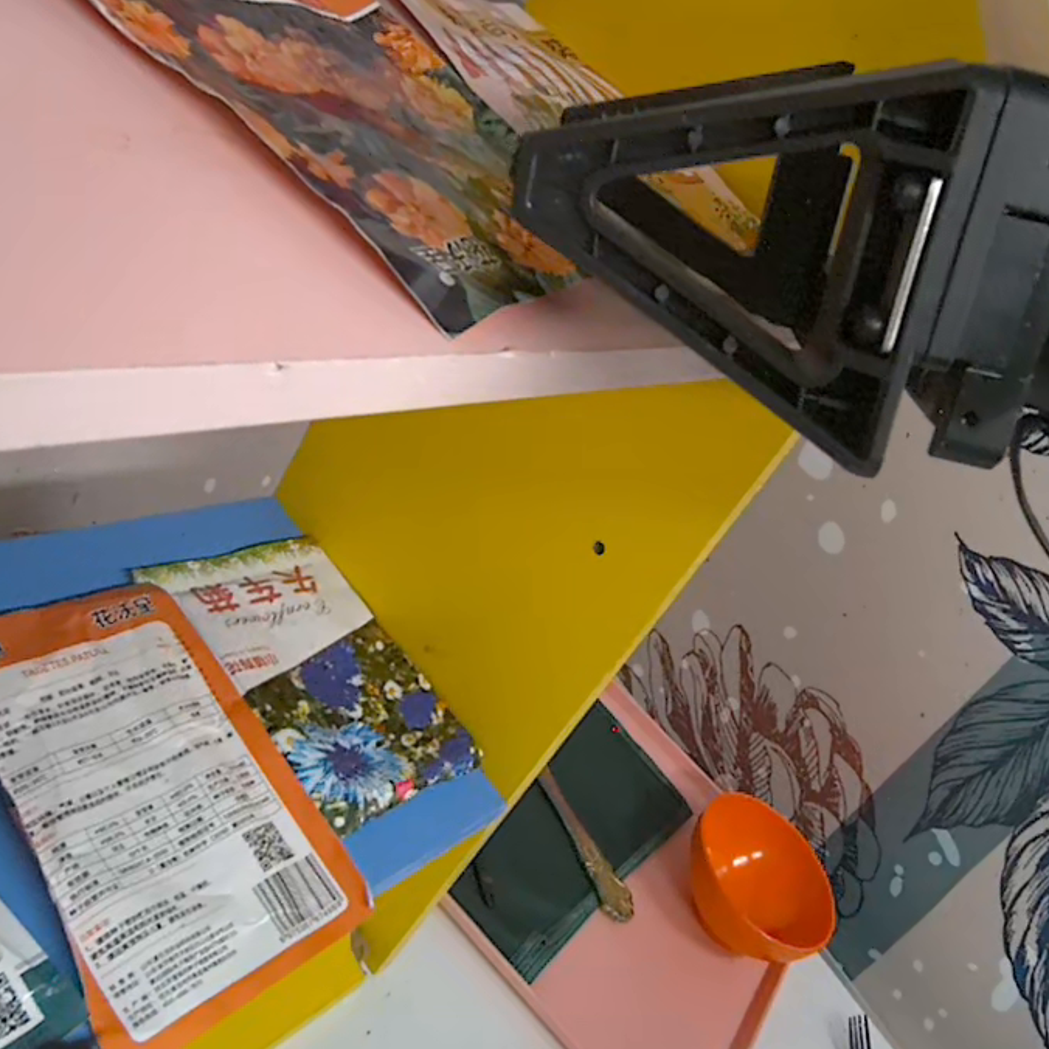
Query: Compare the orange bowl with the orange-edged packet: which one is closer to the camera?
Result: The orange-edged packet.
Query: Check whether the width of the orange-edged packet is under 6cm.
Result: Nope.
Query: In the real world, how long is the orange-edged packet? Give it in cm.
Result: 16.7cm.
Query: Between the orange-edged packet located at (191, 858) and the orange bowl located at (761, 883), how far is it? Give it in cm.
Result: 45.2cm.
